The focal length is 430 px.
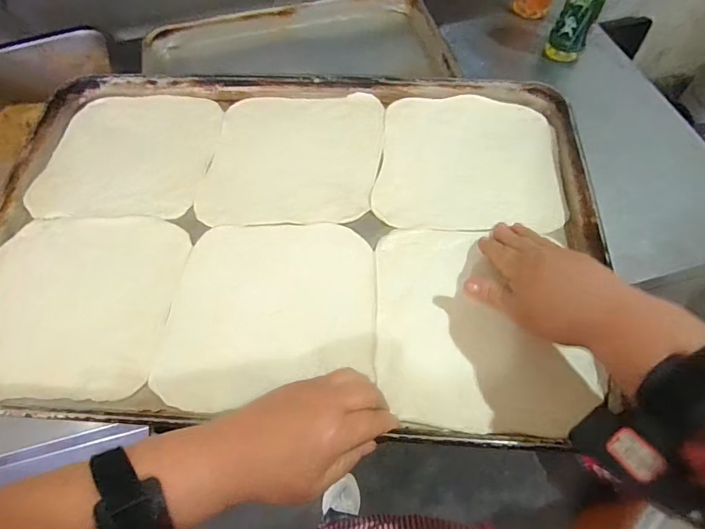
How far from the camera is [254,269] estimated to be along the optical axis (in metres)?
0.409

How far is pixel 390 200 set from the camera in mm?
461

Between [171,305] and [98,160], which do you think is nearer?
[171,305]

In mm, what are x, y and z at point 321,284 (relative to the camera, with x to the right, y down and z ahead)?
(-30, 20, 405)

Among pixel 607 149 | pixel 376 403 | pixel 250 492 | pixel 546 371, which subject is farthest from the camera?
pixel 607 149

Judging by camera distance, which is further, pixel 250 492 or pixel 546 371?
pixel 546 371

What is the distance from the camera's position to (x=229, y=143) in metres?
0.500

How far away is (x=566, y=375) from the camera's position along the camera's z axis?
1.194 feet

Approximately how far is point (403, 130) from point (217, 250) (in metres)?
0.250

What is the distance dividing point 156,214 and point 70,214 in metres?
0.096

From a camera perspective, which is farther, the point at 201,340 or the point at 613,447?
the point at 201,340

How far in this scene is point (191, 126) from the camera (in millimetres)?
507

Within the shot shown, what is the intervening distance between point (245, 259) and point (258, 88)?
23.5 cm

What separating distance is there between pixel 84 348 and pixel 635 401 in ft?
1.446

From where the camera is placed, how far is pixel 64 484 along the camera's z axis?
23.7 centimetres

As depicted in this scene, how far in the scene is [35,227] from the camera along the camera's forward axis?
1.449 ft

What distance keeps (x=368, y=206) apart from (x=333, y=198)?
0.131ft

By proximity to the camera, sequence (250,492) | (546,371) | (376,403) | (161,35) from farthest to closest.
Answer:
(161,35)
(546,371)
(376,403)
(250,492)

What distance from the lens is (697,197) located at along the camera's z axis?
65.8cm

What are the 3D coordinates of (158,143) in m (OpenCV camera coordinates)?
(-0.226, -0.138, 0.494)

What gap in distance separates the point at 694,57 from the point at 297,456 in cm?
179.2

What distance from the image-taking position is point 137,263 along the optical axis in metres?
0.423

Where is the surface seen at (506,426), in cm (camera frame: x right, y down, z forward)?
(12.4, 13.2, 34.4)
